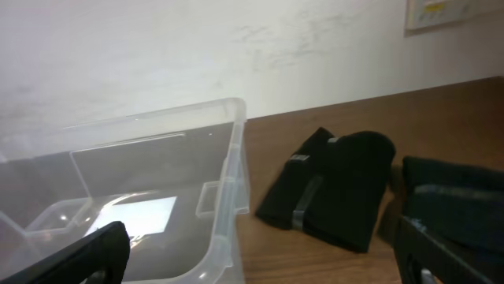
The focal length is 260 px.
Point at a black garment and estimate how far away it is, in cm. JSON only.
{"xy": [350, 161], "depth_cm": 33.1}
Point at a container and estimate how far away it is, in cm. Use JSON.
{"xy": [146, 170], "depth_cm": 41.2}
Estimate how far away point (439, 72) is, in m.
0.583
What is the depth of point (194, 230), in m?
0.336
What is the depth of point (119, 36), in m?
0.545
